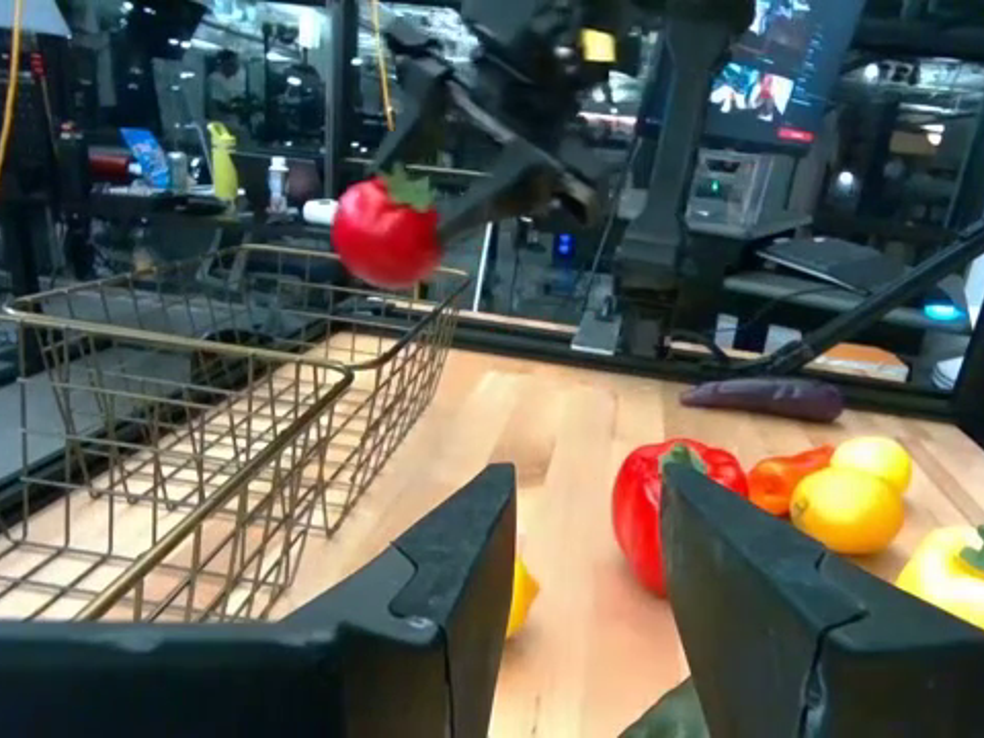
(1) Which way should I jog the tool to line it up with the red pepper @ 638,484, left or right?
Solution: Going by the photo, right.
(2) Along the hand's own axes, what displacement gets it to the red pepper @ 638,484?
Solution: It's 4.9 cm right, 13.1 cm down and 23.6 cm forward in the gripper's frame.
